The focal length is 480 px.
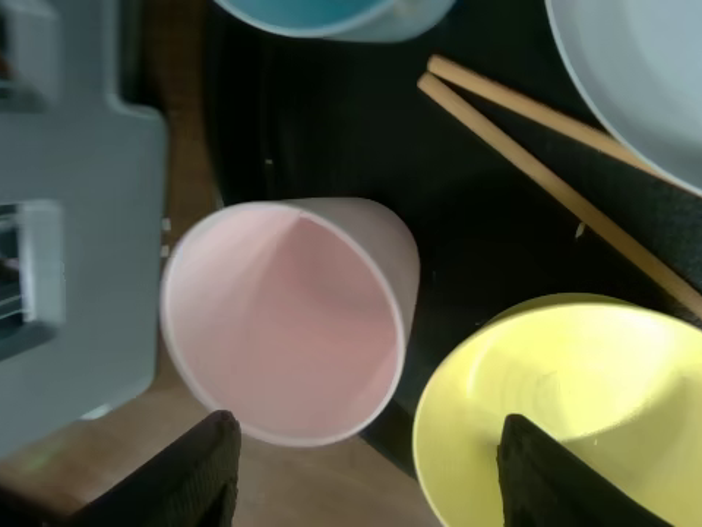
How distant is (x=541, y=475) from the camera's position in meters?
0.070

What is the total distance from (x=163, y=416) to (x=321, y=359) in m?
0.168

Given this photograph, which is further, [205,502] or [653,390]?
[653,390]

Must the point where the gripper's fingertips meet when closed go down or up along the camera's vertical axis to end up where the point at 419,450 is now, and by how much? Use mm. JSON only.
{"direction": "down", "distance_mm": 35}

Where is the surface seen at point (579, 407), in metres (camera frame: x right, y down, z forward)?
(0.099, 0.062, 0.202)

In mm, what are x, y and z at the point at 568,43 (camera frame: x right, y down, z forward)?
(75, -76, 159)

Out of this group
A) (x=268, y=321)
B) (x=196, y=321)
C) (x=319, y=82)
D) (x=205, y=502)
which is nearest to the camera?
(x=205, y=502)

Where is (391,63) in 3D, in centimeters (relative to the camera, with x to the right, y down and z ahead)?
(1.7, -8.2, 19.3)

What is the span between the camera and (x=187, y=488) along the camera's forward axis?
0.072m

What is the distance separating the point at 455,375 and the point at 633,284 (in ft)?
0.260

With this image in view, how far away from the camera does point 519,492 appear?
0.264 ft

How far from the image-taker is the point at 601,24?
165 millimetres

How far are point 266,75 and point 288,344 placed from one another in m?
0.119

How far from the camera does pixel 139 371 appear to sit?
0.267m

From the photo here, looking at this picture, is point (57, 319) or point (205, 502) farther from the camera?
point (57, 319)

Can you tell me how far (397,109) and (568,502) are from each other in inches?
6.54

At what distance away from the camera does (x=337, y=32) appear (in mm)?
111

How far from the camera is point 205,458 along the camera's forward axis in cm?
7.9

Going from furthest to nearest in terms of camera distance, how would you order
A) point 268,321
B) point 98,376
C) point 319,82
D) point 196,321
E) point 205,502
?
1. point 98,376
2. point 319,82
3. point 268,321
4. point 196,321
5. point 205,502

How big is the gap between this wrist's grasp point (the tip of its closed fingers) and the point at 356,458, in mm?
173

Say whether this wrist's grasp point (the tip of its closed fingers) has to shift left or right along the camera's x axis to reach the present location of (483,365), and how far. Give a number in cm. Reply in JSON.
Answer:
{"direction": "right", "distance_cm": 5.4}

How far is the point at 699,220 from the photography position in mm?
171

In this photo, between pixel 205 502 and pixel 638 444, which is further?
pixel 638 444

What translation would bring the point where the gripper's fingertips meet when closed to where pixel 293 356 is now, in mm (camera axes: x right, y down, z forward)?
(-24, -1, 77)

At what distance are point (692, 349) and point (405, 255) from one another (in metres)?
0.109

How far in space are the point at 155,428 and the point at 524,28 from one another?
293 mm

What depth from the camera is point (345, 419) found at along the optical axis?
0.465 ft
